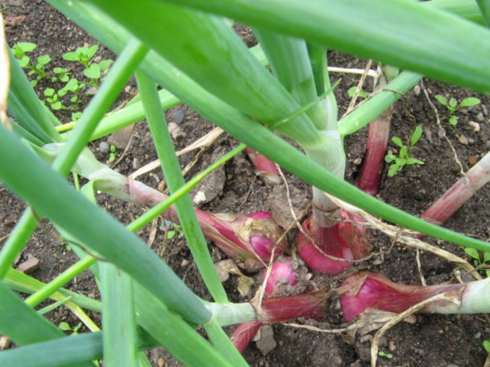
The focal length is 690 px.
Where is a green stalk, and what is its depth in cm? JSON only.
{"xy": [178, 182], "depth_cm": 31.4}
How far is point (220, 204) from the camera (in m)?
0.462
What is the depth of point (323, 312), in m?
0.404
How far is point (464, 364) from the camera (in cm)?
39.7
